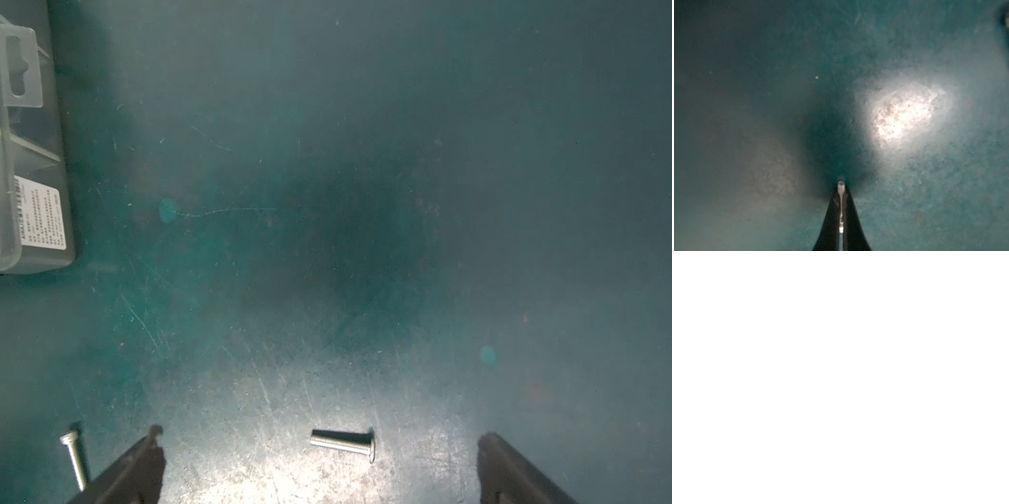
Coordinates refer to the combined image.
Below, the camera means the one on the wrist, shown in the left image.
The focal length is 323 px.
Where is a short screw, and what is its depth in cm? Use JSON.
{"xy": [343, 442], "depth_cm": 18.8}
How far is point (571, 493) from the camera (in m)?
0.18
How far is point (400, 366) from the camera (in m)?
0.19
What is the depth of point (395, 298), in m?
0.19
